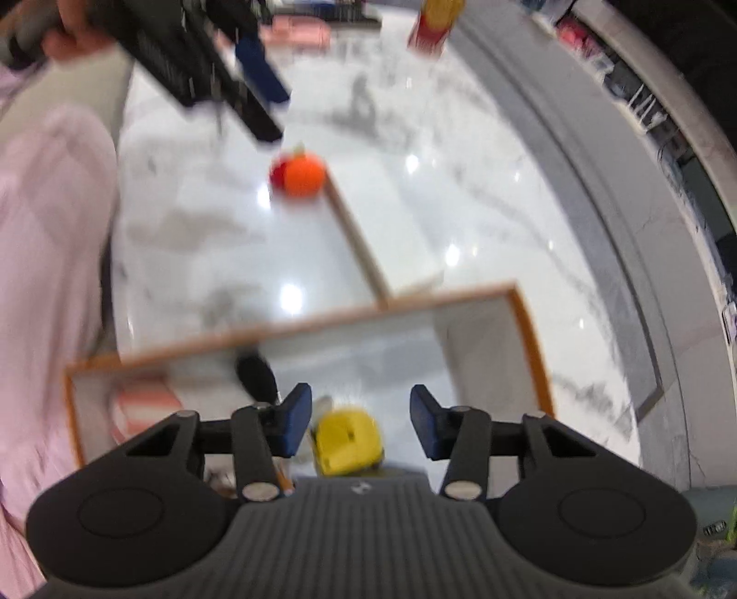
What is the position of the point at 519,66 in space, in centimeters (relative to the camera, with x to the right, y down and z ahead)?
(93.3, -143.0, 148.3)

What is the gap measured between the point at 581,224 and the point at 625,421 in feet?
3.355

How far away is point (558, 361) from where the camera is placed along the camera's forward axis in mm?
380

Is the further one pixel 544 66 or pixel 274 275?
pixel 544 66

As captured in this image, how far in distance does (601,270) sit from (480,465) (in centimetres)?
137.8

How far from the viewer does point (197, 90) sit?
115 millimetres

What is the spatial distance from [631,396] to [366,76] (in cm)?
131.8

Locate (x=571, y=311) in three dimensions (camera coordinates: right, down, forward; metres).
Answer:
(0.291, 0.003, 0.412)

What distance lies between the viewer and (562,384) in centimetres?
37.2

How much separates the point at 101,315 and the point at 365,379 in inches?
10.66

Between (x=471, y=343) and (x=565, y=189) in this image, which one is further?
(x=565, y=189)

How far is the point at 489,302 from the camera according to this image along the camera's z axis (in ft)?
0.862

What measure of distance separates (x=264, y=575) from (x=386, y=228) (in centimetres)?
32.6

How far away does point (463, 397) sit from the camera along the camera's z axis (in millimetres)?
332

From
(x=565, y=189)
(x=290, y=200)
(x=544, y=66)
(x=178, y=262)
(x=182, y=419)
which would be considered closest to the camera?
(x=182, y=419)

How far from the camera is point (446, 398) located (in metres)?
0.328

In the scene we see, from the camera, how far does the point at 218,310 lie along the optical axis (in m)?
0.300

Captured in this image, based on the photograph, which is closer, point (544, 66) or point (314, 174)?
point (314, 174)

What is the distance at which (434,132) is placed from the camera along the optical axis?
1.468 feet

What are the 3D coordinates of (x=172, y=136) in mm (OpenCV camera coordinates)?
(-239, -219, 346)

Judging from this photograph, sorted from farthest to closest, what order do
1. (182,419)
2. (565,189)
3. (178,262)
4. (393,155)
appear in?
1. (565,189)
2. (393,155)
3. (178,262)
4. (182,419)

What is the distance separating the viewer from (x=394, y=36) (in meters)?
0.533

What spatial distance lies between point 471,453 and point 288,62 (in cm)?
57.6
